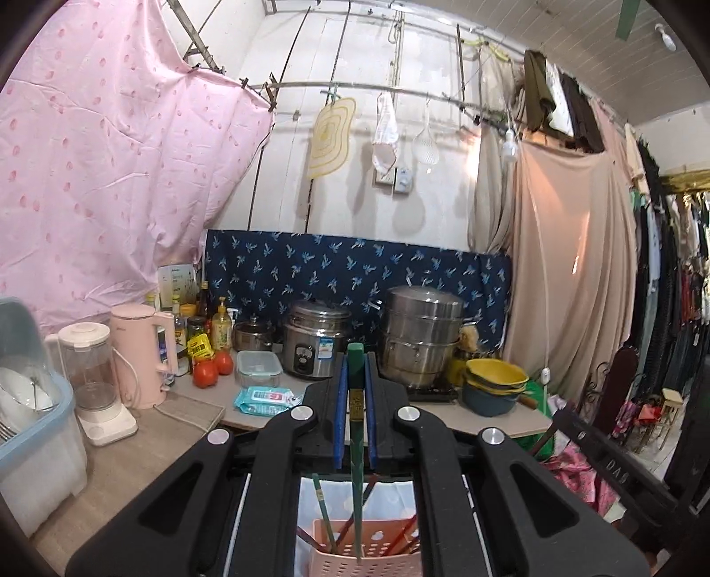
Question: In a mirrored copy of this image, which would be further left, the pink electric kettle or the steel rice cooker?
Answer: the steel rice cooker

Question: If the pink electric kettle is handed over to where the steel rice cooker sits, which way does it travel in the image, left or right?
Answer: right

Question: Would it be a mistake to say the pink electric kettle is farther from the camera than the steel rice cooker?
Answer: yes

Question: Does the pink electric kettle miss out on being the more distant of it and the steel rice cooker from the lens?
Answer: yes

